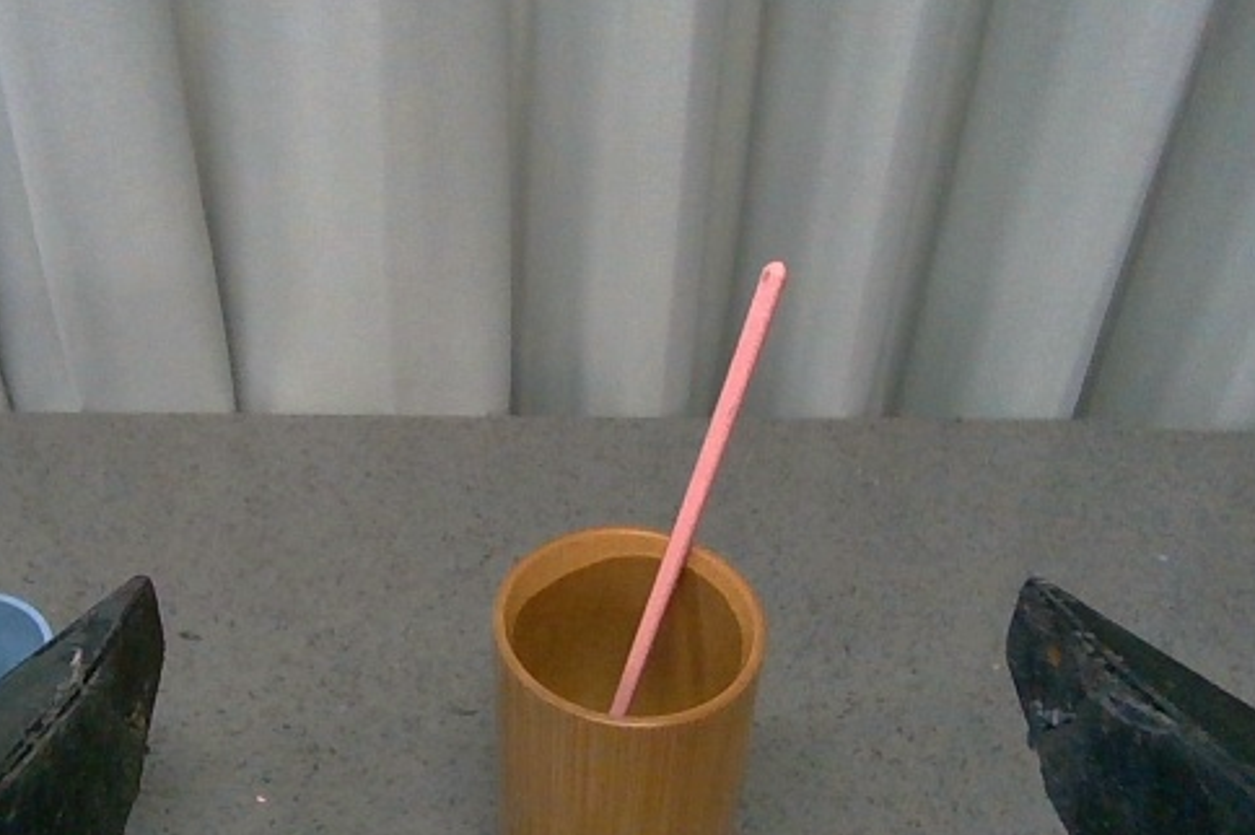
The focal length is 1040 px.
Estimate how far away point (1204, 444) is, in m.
0.609
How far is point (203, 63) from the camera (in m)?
0.554
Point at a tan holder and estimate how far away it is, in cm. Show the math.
Pixel: (633, 763)
Opposite edges: (501, 752), (745, 752)
Apparent size = 745 - 501 = 244 px
Physical size ≈ 7.1 cm
Distance = focal length * physical size / apparent size = 1040 * 7.1 / 244 = 30.3 cm
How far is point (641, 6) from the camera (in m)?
0.525
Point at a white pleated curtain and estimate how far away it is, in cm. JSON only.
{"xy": [431, 50], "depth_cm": 52.0}
